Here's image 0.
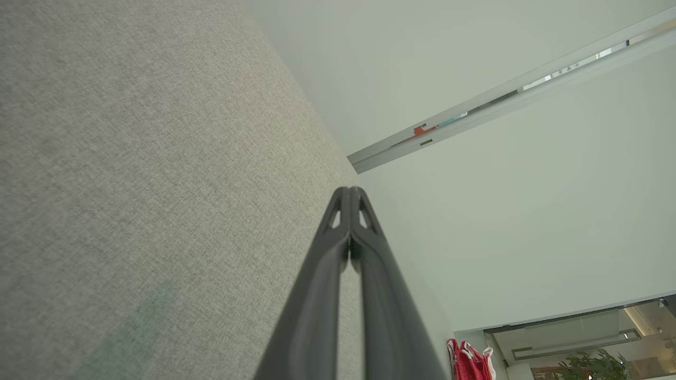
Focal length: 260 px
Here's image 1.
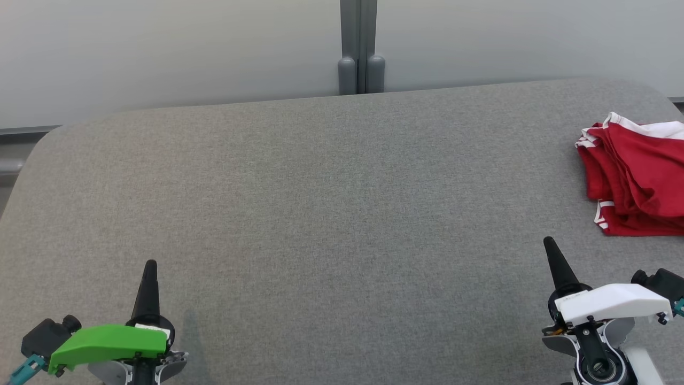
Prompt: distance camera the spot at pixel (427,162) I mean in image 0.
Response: Its depth is about 77.3 cm.

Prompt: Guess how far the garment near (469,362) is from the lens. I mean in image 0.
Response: Maybe 50.6 cm.

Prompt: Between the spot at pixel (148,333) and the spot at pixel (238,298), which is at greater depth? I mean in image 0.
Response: The spot at pixel (238,298).

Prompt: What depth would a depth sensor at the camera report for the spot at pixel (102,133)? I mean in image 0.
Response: Its depth is about 13.9 cm.

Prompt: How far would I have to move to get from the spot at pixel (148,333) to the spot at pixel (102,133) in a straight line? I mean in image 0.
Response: It's about 11.2 cm.

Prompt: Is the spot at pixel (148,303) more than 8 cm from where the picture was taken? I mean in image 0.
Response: yep

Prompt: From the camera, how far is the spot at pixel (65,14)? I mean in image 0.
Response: 14.3 cm, roughly.

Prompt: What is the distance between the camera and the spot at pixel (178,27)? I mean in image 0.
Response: It's about 22.0 cm away.

